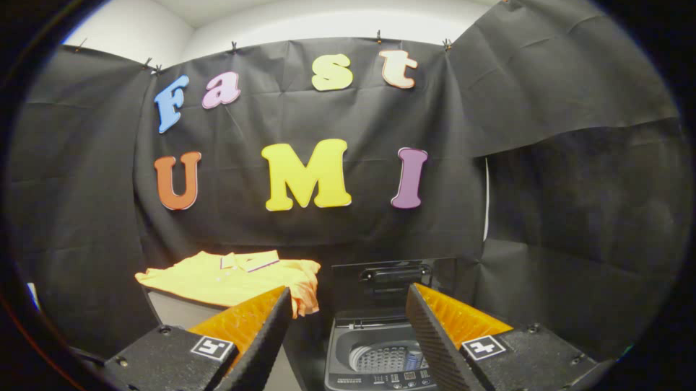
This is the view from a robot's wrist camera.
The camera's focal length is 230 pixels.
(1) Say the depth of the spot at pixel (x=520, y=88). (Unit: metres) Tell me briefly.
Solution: The estimated depth of the spot at pixel (x=520, y=88) from the camera is 0.549 metres.
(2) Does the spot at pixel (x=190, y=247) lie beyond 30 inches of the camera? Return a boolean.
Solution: true
